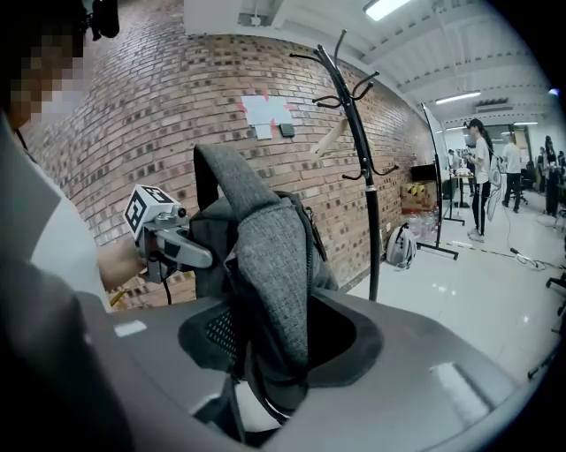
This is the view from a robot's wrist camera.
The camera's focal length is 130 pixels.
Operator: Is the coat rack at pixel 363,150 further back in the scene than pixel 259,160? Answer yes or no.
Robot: No.
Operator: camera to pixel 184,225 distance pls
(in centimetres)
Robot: Around 21.9 centimetres.
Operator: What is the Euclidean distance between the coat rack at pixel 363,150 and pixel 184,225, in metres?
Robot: Around 0.637 metres.
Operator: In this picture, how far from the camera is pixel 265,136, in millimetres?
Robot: Around 698 millimetres.
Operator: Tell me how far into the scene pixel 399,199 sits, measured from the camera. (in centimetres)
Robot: Around 141.6 centimetres.
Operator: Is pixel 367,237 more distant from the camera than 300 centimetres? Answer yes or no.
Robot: No.
